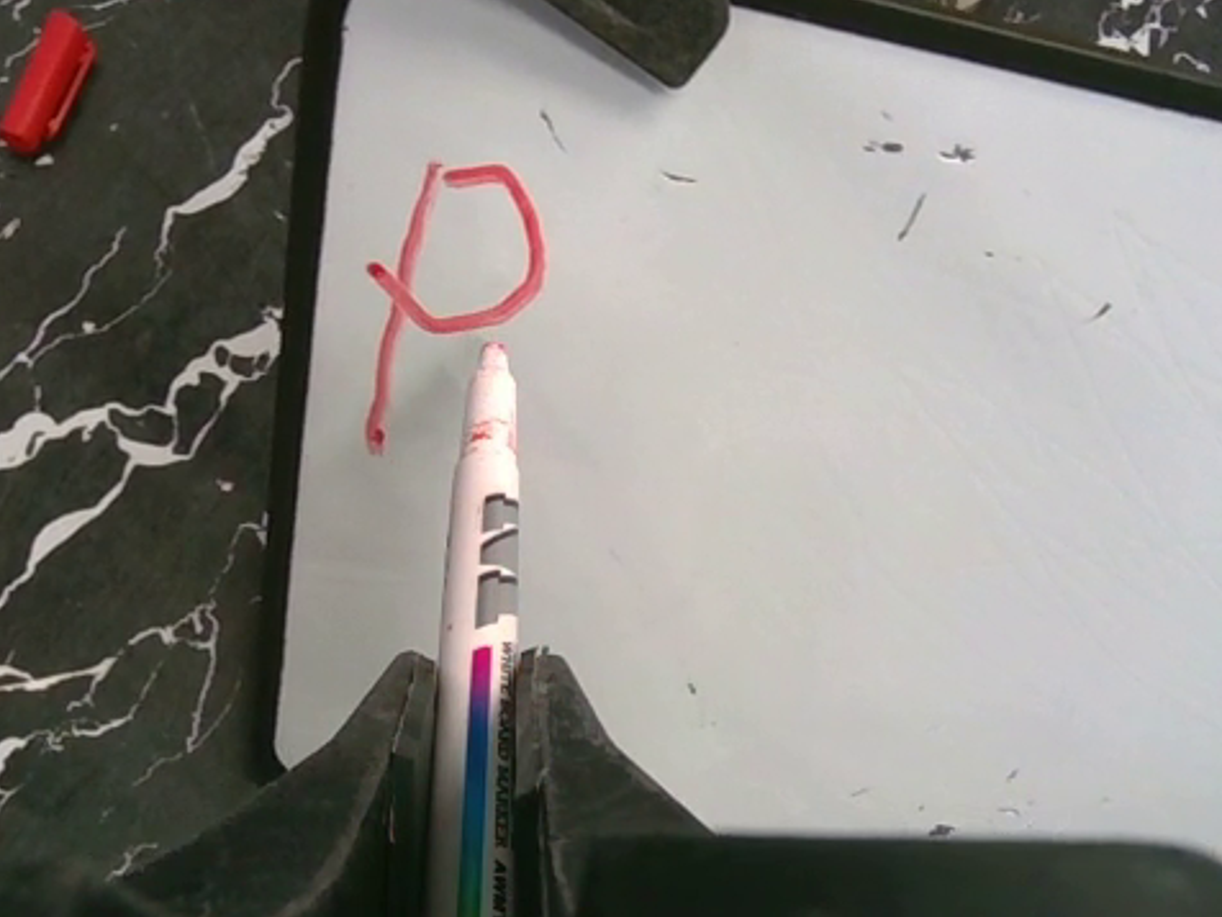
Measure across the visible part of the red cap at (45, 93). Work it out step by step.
True size ~ 4.5 cm
Edge pixels: (18, 154), (79, 20)
Apparent size = sqrt((79 - 18)**2 + (154 - 20)**2) = 147 px
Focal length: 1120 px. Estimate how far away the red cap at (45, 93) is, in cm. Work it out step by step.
Distance = focal length * true size / apparent size = 1120 * 4.5 / 147 = 34.3 cm
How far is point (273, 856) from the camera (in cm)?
8.0
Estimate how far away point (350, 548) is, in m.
0.233
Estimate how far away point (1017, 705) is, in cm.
26.7
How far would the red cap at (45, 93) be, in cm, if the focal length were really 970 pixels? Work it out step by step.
Distance = focal length * true size / apparent size = 970 * 4.5 / 147 = 29.7 cm
